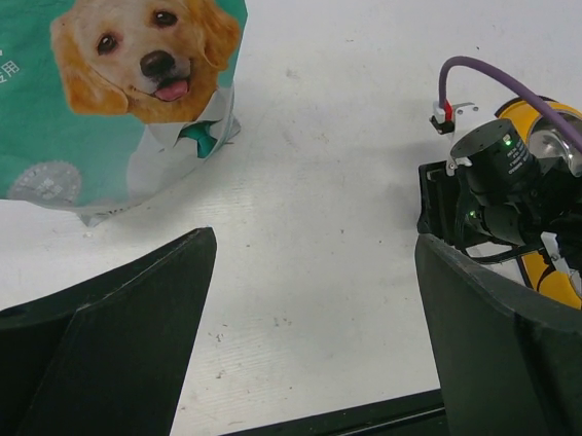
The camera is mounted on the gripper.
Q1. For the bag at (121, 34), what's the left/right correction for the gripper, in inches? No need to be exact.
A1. Left by 5 in

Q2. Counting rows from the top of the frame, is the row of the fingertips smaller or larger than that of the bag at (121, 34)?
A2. Larger

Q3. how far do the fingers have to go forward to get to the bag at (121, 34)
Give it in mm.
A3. 139 mm

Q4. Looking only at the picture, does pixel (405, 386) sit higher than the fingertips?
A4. No

